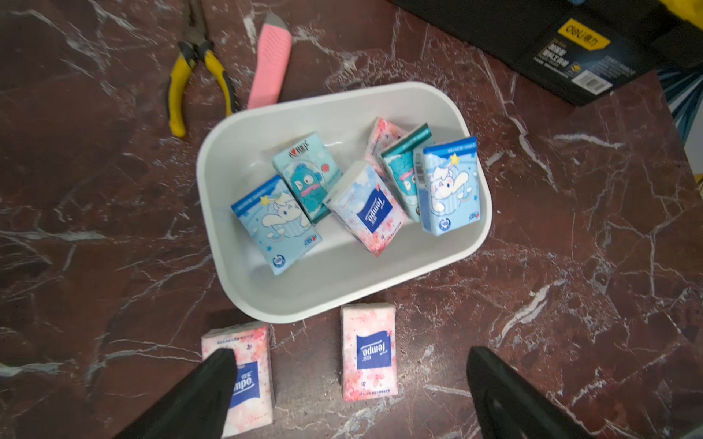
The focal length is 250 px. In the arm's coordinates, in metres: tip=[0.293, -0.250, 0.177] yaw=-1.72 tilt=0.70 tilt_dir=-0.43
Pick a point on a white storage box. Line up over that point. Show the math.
White storage box: pixel (323, 280)
Spot straight below the gripper: (322, 315)
Offset right in the picture: about 0.007 m
Offset up in the picture: about 0.023 m
Picture right, in the arm's axes = (cos(yaw), sin(yaw)) = (cos(-1.72), sin(-1.72)) = (-0.149, -0.989)
Picture up, in the arm's axes = (-sin(yaw), cos(yaw)) = (0.989, -0.149)
Move = offset right * picture right + offset up * picture up = 0.007 * (-0.149, -0.989) + 0.023 * (0.989, -0.149) = (0.022, -0.010) m
New position = tip + move = (0.293, -0.250) + (0.022, -0.010) = (0.315, -0.260) m
Length of the move = sqrt(0.022^2 + (-0.010)^2) = 0.024 m
Lined up before moving (within 0.02 m)? 0.024 >= 0.02, so no
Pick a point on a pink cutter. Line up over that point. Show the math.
Pink cutter: pixel (270, 64)
Spot straight below the gripper: (322, 315)
Offset right in the picture: about -0.056 m
Offset up in the picture: about 0.238 m
Picture right, in the arm's axes = (cos(yaw), sin(yaw)) = (cos(-1.72), sin(-1.72)) = (-0.149, -0.989)
Picture up, in the arm's axes = (-sin(yaw), cos(yaw)) = (0.989, -0.149)
Move = offset right * picture right + offset up * picture up = -0.056 * (-0.149, -0.989) + 0.238 * (0.989, -0.149) = (0.244, 0.020) m
New position = tip + move = (0.293, -0.250) + (0.244, 0.020) = (0.537, -0.230) m
Length of the move = sqrt(0.244^2 + 0.020^2) = 0.245 m
Lined up before moving (within 0.02 m)? 0.245 >= 0.02, so no
